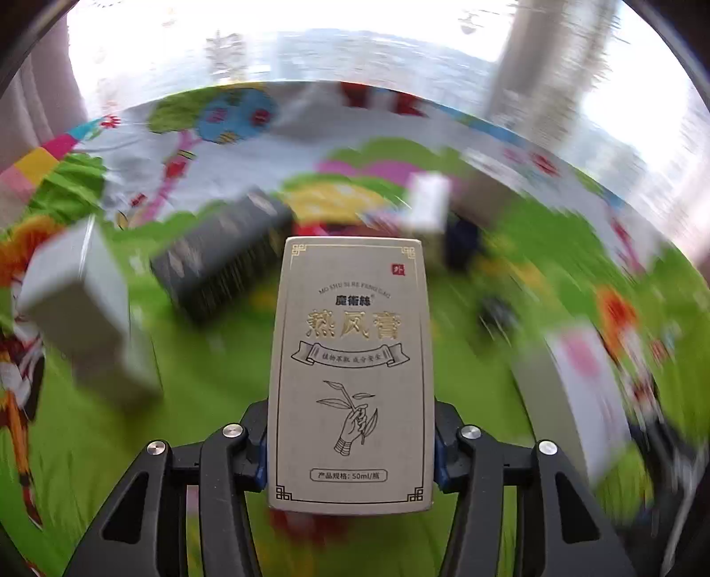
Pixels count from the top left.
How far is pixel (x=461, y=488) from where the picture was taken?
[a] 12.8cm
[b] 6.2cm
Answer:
b
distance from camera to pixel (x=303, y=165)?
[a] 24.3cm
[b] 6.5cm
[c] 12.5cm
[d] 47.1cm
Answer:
a
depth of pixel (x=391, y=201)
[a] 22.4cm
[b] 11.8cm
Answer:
a
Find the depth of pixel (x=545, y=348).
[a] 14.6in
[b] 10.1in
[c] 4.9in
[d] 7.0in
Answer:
c
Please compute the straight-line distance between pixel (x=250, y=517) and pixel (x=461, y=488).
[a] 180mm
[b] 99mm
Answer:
b
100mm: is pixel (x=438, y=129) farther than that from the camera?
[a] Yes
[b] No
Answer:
a
